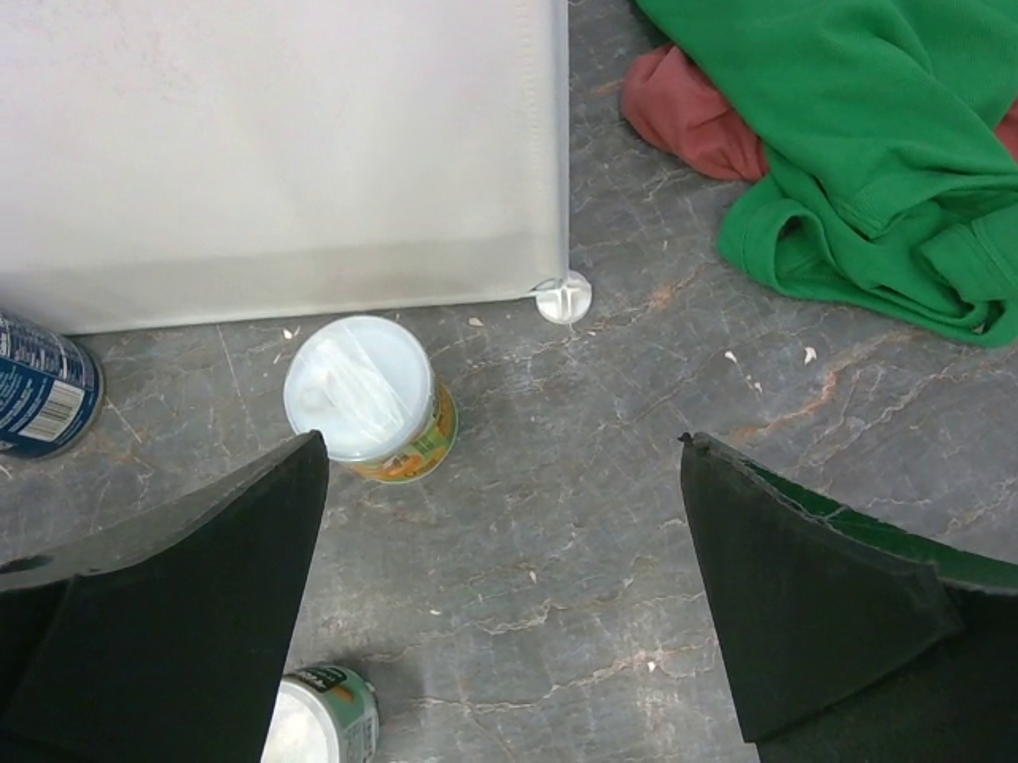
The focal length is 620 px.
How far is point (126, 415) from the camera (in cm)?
40.6
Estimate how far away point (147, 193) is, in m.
0.273
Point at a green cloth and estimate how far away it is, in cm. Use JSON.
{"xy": [859, 177], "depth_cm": 33.8}
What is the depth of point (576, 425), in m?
0.376
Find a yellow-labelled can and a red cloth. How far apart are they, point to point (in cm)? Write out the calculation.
Yellow-labelled can: pixel (369, 396), depth ≈ 30.1 cm
Red cloth: pixel (686, 112), depth ≈ 38.8 cm
Offset across the image ≈ 25.2 cm
Depth offset = 38.8 - 30.1 = 8.7 cm
Distance = sqrt(offset across the image^2 + depth offset^2) = sqrt(25.2^2 + 8.7^2) = 26.7 cm
